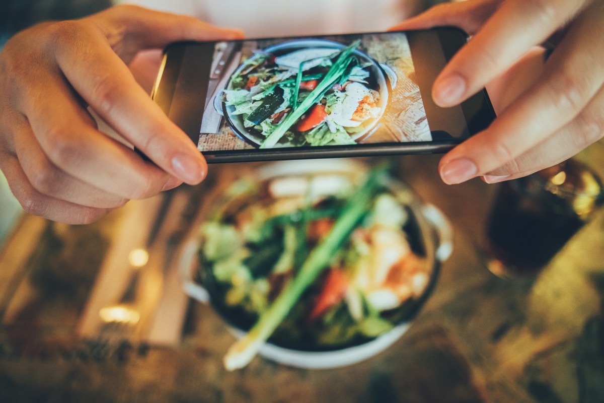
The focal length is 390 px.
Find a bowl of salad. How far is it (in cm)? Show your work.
Location: (315, 262)
Edge pixels: (184, 276), (449, 244)
Apparent size = √((449 − 184)² + (276 − 244)²) = 267 px
Real size ≈ 23.0 cm
Distance from the camera = focal length × real size / apparent size = 390 × 23.0 / 267 = 33.6 cm
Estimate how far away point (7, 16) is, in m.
0.347
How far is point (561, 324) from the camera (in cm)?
31.8
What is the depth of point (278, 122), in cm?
23.5
